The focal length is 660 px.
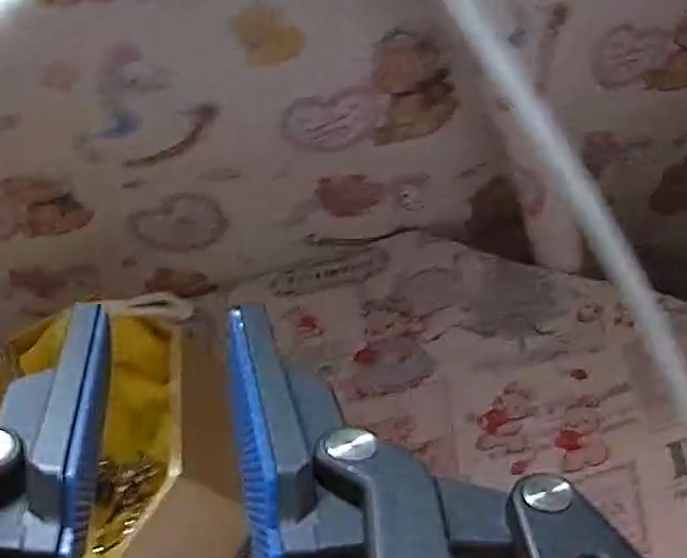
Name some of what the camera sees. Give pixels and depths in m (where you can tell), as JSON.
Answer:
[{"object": "box", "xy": [174, 512], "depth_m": 0.162}, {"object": "white cable", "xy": [494, 73]}]

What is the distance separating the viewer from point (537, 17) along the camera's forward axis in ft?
0.512

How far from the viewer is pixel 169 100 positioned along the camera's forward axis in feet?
0.556

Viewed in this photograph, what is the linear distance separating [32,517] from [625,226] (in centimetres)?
24.4

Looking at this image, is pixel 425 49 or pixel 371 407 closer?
pixel 425 49

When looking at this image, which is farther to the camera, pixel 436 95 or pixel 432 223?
pixel 432 223

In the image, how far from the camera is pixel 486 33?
0.312ft

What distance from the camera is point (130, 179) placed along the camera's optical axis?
20.1cm

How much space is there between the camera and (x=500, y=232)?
0.237 meters

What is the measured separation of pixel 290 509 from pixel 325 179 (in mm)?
146

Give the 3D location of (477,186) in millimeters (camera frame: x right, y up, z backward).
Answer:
(47, 30, -224)

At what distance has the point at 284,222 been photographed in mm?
232

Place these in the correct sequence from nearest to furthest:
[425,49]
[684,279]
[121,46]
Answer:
1. [121,46]
2. [425,49]
3. [684,279]

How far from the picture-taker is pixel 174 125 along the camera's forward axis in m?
0.178

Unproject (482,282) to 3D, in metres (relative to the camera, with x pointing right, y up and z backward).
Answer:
(0.048, -0.002, -0.220)

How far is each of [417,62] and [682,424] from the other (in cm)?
13.3

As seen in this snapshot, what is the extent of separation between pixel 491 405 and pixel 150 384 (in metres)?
0.109

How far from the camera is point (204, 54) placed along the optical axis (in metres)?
0.160
